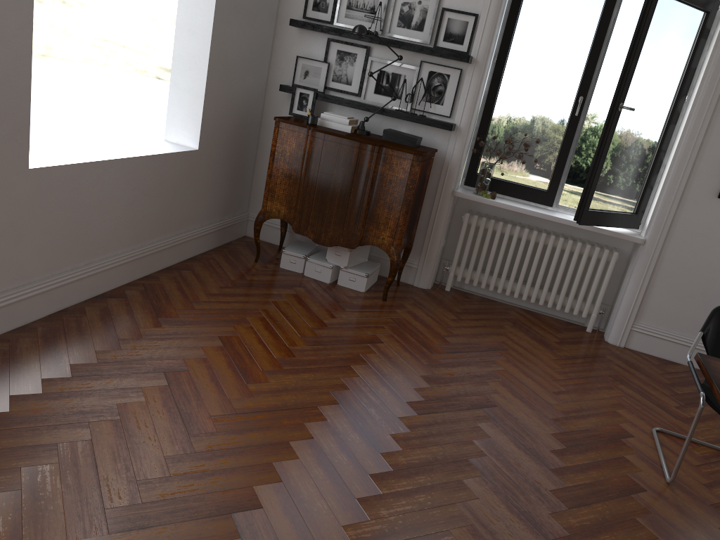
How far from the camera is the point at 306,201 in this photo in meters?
4.90

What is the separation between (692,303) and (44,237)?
4.62 metres

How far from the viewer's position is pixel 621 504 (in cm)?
302

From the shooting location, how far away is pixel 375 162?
467cm

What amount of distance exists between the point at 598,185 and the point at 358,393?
8.34ft

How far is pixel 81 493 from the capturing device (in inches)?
92.9

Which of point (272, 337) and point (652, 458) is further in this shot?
point (272, 337)

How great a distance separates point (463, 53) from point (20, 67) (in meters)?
3.19

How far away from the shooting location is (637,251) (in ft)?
16.3

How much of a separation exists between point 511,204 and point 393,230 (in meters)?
1.07

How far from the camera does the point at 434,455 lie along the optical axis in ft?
10.1

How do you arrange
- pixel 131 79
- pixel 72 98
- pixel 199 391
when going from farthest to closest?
pixel 131 79 → pixel 72 98 → pixel 199 391

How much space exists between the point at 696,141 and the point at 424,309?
7.76 feet

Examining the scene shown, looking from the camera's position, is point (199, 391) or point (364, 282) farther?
point (364, 282)

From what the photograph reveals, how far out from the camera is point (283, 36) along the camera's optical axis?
5.32 metres

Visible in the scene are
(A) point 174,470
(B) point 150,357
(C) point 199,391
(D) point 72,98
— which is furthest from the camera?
(D) point 72,98

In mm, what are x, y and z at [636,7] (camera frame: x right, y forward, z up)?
(3272, 7373, 3267)

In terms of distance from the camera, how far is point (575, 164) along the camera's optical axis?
8.02 metres

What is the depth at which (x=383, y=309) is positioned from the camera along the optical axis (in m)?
4.84

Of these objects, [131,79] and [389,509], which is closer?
[389,509]

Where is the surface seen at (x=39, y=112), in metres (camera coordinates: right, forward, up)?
(-6.27, 12.17, 3.33)

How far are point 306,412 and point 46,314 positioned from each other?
65.6 inches

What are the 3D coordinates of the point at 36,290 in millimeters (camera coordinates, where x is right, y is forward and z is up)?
(-1806, 3484, -40)
